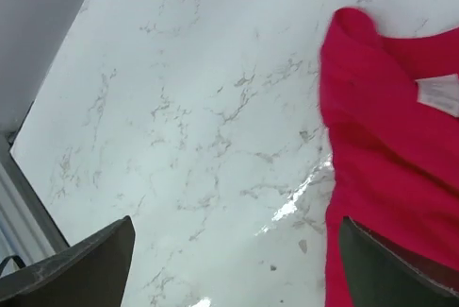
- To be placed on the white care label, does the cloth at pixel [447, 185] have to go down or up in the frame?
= up
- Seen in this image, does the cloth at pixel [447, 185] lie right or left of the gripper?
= right
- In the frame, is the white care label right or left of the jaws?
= right
